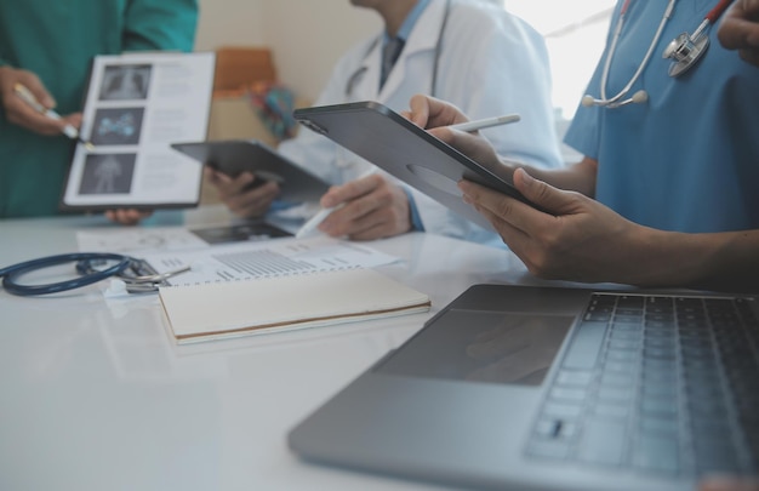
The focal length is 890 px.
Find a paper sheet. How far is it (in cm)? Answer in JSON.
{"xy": [266, 258], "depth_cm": 90.9}
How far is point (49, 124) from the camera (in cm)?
125.8
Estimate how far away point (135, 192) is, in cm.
123.8
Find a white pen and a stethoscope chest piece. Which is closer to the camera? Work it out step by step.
White pen: pixel (324, 213), depth ≈ 97.3 cm
Stethoscope chest piece: pixel (685, 52), depth ≈ 77.8 cm
Compare the depths: 77.8 < 97.3
Closer: stethoscope chest piece
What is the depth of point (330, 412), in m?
0.518
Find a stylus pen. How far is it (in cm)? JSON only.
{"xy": [47, 113], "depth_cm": 126.2}
